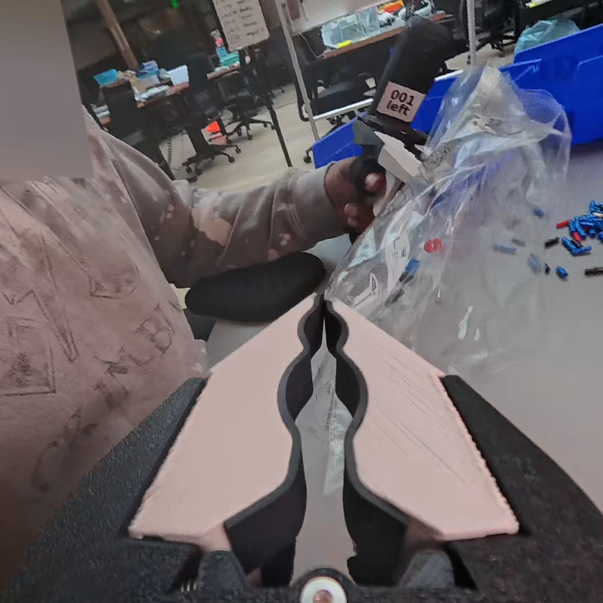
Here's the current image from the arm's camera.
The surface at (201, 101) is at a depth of 475.4 cm.
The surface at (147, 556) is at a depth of 5.9 cm.
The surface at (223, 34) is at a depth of 232.5 cm.
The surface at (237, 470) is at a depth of 7.2 cm.
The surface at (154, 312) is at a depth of 35.2 cm.
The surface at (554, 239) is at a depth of 39.1 cm.
